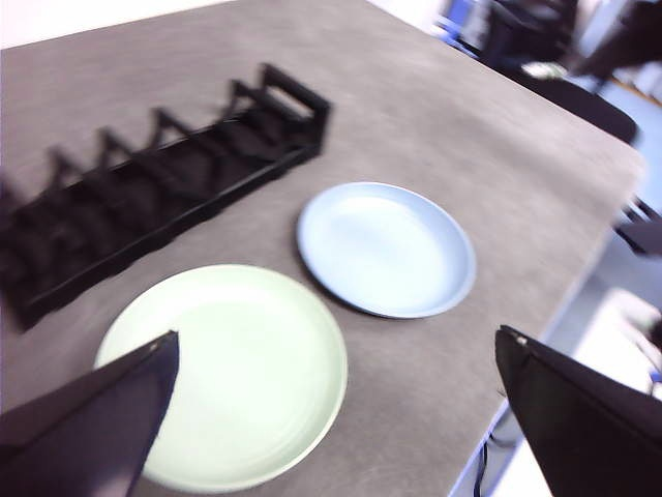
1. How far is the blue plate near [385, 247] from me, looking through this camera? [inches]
Maybe 21.7 in.
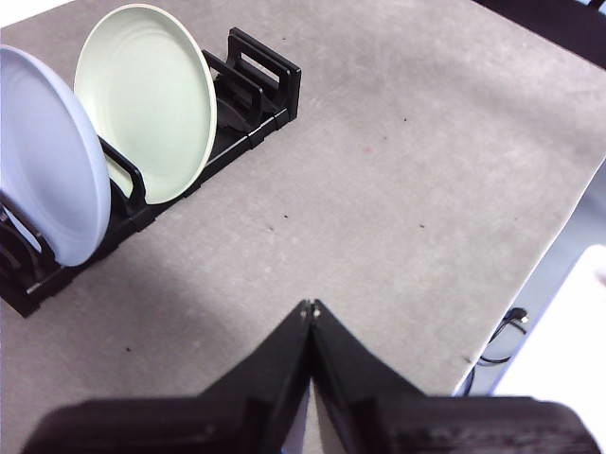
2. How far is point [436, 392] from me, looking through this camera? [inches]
Maybe 16.3 in.
